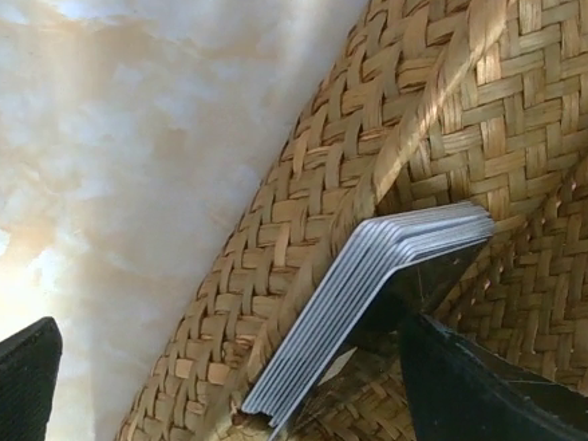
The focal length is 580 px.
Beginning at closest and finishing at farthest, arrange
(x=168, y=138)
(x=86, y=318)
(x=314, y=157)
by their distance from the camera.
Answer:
(x=314, y=157) < (x=168, y=138) < (x=86, y=318)

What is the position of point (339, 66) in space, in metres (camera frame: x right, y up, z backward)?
(0.011, 0.039, -0.153)

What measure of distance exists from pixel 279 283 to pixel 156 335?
85 millimetres

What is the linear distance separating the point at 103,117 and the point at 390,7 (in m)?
0.079

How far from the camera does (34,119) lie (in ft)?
0.507

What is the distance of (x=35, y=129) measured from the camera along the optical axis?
15.6 centimetres

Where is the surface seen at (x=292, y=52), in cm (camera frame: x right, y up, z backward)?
(-0.1, 4.5, -15.8)

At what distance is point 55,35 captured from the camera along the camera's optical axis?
14.6 cm

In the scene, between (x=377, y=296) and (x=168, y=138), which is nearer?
(x=377, y=296)

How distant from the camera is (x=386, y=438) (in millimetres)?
157

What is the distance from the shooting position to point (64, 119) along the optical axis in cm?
15.6

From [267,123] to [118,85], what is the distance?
1.67 inches

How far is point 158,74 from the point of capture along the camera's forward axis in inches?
6.10

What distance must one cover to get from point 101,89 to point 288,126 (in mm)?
53

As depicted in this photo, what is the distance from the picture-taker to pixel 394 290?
11.9 cm

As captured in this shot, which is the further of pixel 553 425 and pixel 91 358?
pixel 91 358

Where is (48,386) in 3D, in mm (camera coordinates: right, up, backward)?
(-59, -40, -131)

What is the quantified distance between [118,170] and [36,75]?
34 mm

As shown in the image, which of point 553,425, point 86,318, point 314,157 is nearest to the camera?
point 553,425

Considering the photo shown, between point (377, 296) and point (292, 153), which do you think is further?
point (292, 153)

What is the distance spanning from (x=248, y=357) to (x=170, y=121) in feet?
0.236

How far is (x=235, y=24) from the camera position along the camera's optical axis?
15.3 centimetres

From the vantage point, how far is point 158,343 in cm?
19.6
